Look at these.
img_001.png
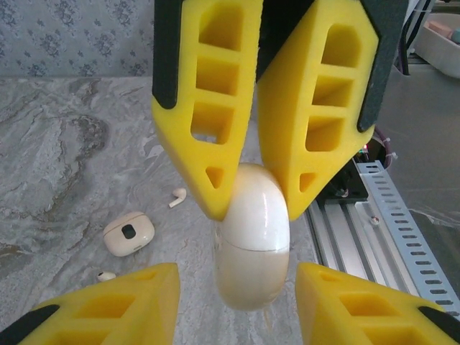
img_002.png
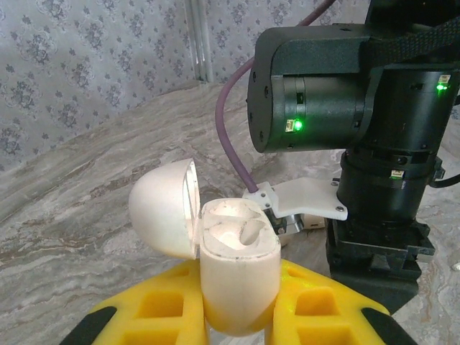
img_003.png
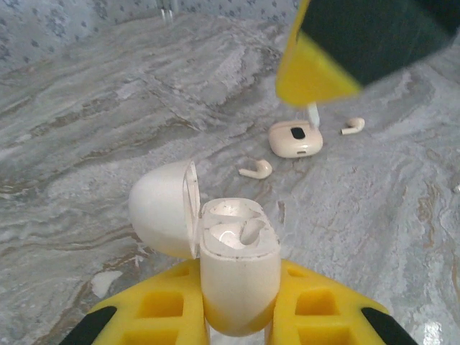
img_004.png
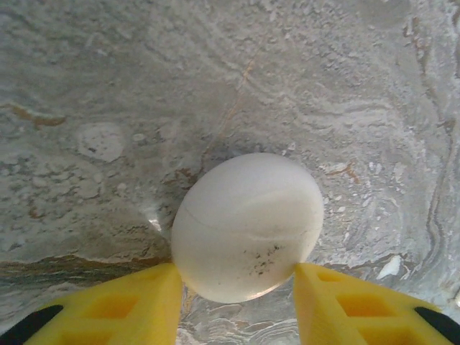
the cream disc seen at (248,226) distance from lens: 0.074 m
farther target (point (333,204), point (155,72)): point (333,204)
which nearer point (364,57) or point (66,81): point (66,81)
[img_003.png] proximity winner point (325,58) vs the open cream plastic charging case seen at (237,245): the open cream plastic charging case seen at (237,245)
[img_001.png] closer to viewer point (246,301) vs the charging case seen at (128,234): point (246,301)
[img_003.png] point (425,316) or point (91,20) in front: point (425,316)
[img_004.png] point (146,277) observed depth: 0.076 m
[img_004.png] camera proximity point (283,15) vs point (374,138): point (283,15)
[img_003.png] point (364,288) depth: 0.194 m
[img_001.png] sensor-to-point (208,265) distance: 0.313 m
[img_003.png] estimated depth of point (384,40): 0.103 m
